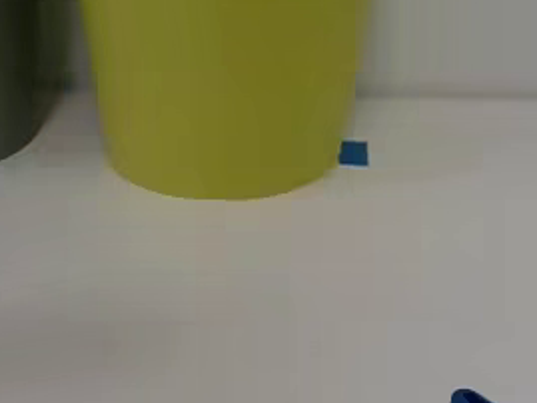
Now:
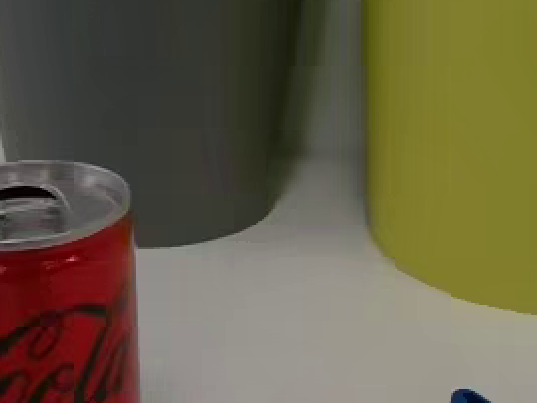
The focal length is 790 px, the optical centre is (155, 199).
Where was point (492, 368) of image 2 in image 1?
[168, 240]
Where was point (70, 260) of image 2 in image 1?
out of view
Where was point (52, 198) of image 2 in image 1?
out of view
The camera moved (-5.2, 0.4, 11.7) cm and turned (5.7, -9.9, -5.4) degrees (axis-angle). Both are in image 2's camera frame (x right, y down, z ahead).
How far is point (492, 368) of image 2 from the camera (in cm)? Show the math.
In image 1: (168, 240)
Lens distortion: small
With the camera's turn undone = (168, 240) rotated by (-5.7, 9.9, 5.4) degrees = (299, 329)
Parallax in x = 299 - 492 = -193 px
Pixels from centre = 299 - 155 = 144 px
Depth = (focal length × move right - pixels from centre × move ahead) / parallax = (790 × (-5.2) - 144 × 11.7) / (-193) = (-4108 - 1684.8) / (-193) = -5792.8 / (-193) = 30.0 cm
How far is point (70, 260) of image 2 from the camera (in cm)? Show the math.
In image 1: out of view, so can't triangulate
Estimated depth ≈ 17.0 cm
